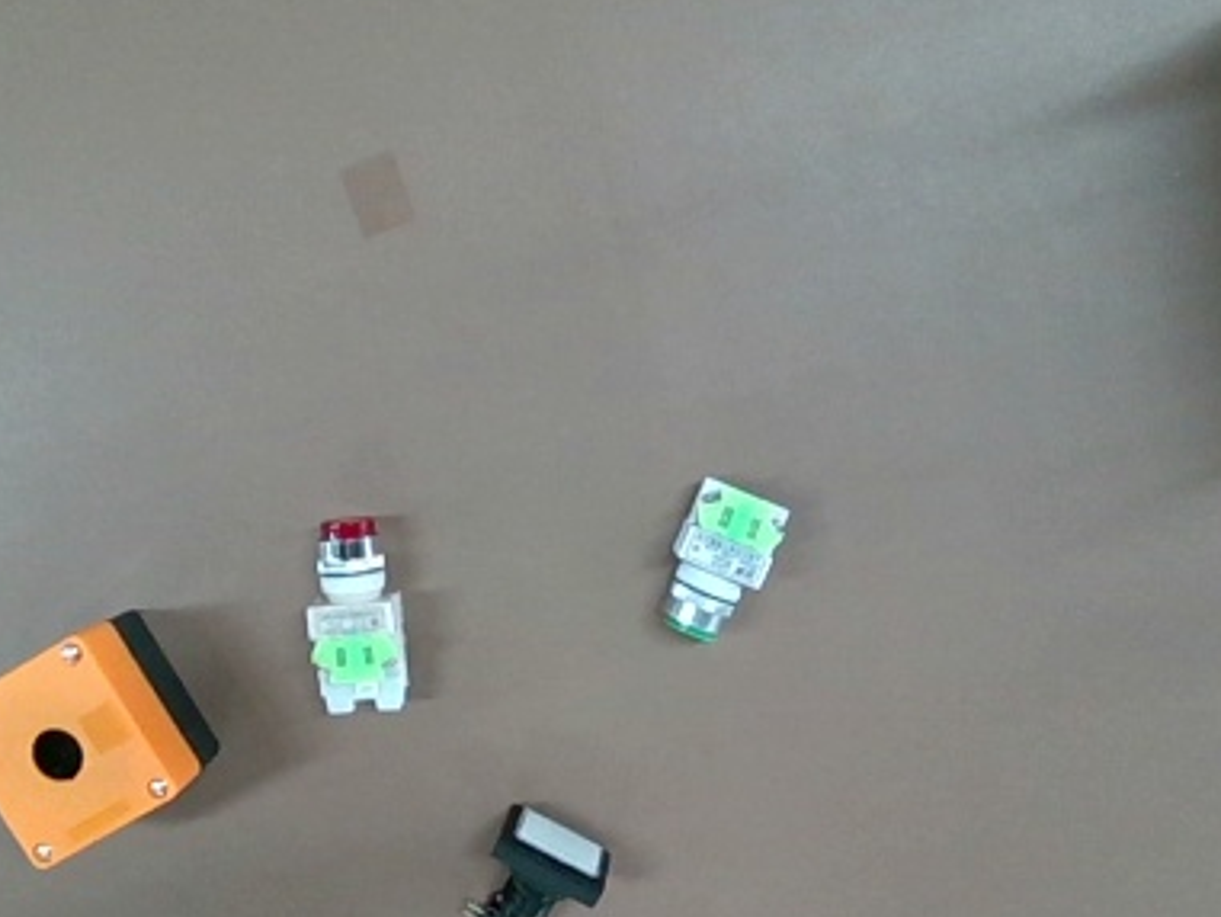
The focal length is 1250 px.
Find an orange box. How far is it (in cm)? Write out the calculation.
Location: (88, 739)
Edge pixels: (33, 657), (131, 819)
Span in pixels = √((131 − 33)² + (819 − 657)²) = 189 px
Real span ≈ 7.6 cm
Distance from the camera = focal length × real span / span in pixels = 1250 × 7.6 / 189 = 50.3 cm
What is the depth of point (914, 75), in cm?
50.0
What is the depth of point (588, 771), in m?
0.559
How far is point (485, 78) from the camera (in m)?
0.508
